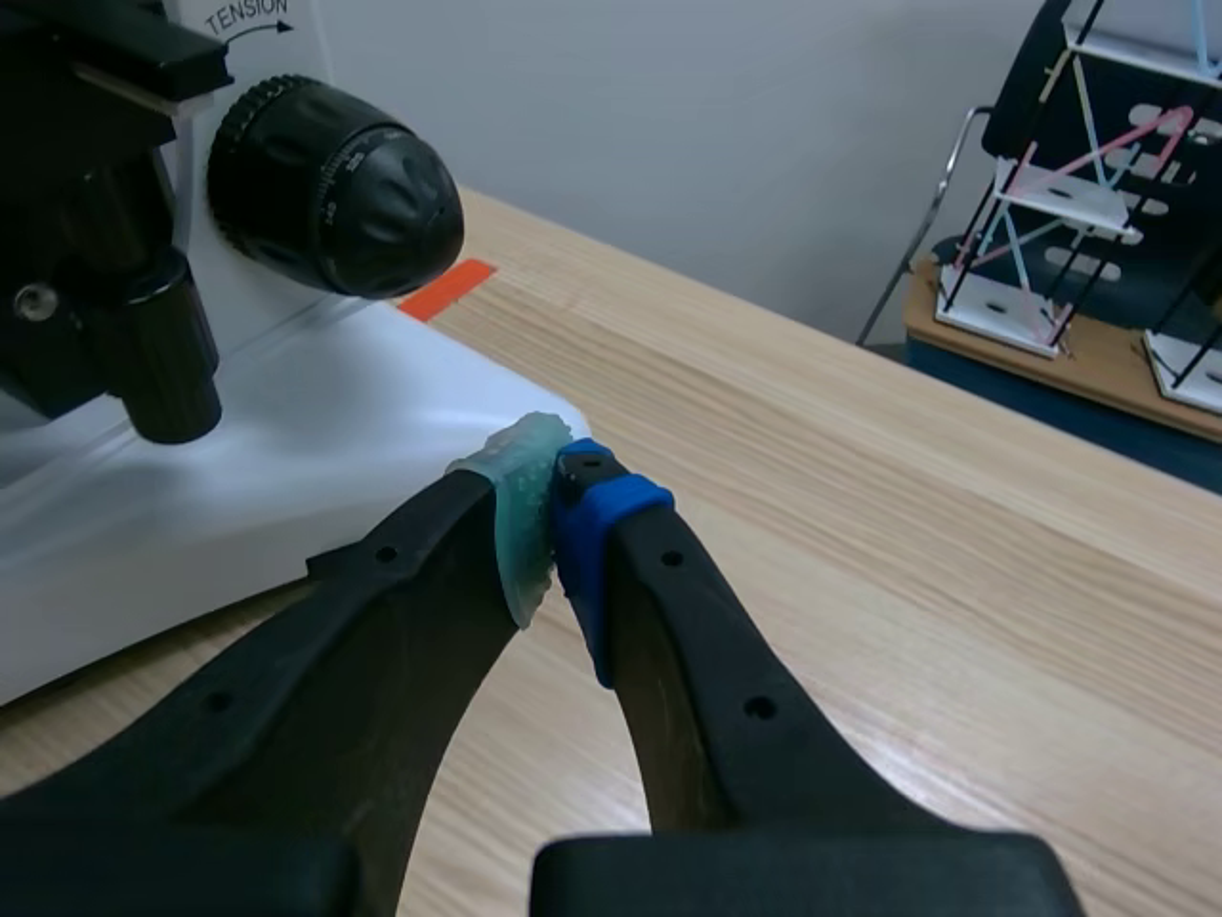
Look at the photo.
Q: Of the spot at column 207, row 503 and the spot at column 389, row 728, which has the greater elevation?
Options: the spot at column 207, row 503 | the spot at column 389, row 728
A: the spot at column 389, row 728
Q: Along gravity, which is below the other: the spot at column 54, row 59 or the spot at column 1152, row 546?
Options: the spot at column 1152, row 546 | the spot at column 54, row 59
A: the spot at column 1152, row 546
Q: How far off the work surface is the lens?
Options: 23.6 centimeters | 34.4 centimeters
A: 23.6 centimeters
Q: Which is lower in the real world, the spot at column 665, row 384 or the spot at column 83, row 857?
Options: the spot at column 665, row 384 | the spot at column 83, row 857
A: the spot at column 665, row 384
